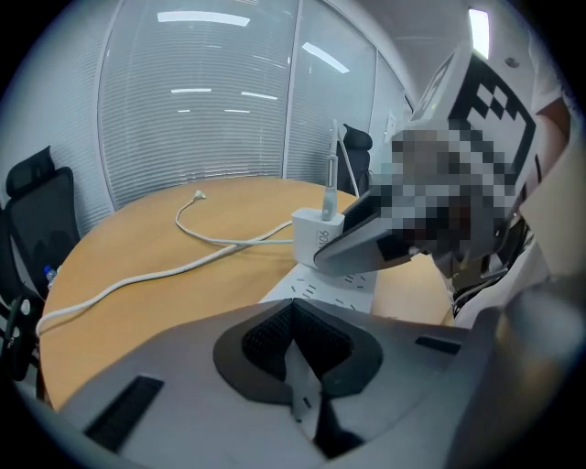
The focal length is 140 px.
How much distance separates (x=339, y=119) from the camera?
96.4 cm

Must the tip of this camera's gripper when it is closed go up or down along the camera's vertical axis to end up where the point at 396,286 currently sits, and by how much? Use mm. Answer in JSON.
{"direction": "down", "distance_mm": 28}

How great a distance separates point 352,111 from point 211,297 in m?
1.62

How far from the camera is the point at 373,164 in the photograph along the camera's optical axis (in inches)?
62.26

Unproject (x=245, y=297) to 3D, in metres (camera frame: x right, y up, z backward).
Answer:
(-0.049, -0.069, -0.133)

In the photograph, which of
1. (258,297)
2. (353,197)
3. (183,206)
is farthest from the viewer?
(353,197)

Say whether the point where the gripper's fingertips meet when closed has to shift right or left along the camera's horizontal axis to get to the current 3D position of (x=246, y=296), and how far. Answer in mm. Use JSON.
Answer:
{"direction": "left", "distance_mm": 56}

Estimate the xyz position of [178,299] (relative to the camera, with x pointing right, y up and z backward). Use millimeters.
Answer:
(-124, -74, -115)

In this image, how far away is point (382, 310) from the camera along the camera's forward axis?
0.14 m

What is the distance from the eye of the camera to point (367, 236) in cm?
8.5

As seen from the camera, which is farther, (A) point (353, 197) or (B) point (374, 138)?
(B) point (374, 138)

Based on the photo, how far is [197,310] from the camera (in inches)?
4.38

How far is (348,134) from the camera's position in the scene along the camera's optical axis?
82.4 centimetres

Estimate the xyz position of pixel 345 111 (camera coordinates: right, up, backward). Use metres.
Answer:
(0.475, 1.075, -0.951)

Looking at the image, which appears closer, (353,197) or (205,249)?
(205,249)

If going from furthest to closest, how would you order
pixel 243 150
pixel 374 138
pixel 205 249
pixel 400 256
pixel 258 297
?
pixel 374 138
pixel 243 150
pixel 205 249
pixel 258 297
pixel 400 256

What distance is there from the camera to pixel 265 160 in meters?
0.83

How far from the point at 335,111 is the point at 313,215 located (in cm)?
129.1

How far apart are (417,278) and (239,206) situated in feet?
1.38

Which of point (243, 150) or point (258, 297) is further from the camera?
point (243, 150)

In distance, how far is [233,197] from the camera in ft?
1.36

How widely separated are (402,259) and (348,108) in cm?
149.4

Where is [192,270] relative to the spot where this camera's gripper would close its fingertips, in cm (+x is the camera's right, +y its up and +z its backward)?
(-13.7, 0.3, -4.3)

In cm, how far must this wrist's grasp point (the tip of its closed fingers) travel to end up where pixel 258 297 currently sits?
5.2

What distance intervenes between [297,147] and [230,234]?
3.008 ft

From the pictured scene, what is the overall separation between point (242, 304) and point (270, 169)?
0.92m

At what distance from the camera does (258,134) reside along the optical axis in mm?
720
